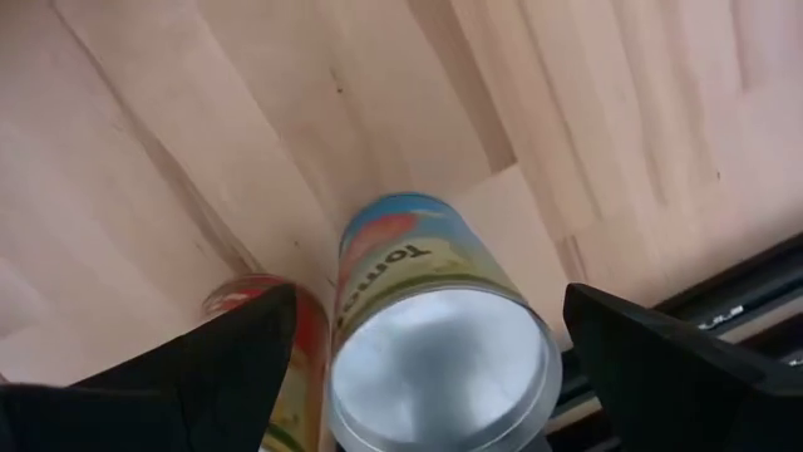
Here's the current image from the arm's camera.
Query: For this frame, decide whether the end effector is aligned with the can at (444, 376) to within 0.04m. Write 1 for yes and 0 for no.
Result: 1
